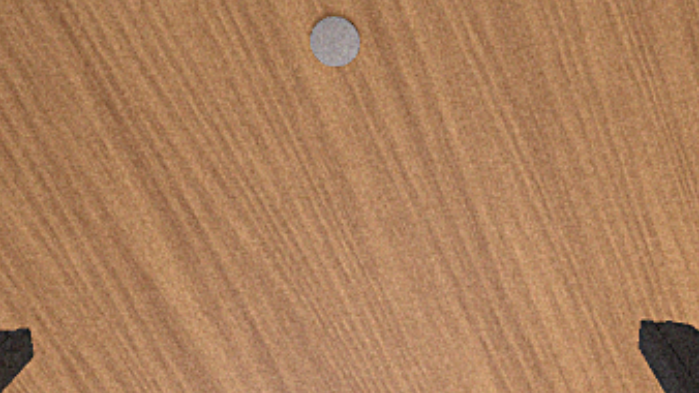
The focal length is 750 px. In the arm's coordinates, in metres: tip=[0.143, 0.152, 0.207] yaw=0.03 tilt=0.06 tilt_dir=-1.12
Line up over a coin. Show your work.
Coin: pixel (336, 42)
Where the gripper would land: (370, 46)
Error right in the picture ≈ -0.013 m
Error up in the picture ≈ 0.002 m
Picture right, in the arm's axes = (cos(yaw), sin(yaw)) = (cos(0.03), sin(0.03)) = (1.000, 0.030)
Picture up, in the arm's axes = (-sin(yaw), cos(yaw)) = (-0.030, 1.000)
Move = error right × picture right + error up × picture up = -0.013 × (1.000, 0.030) + 0.002 × (-0.030, 1.000) = (-0.013, 0.002) m
Goal = tip + move = (0.143, 0.152) + (-0.013, 0.002) = (0.130, 0.154) m
Length of the move = √((-0.013)² + 0.002²) = 0.013 m
Lined up before moving (within 0.02 m)? 0.013 < 0.02, so yes
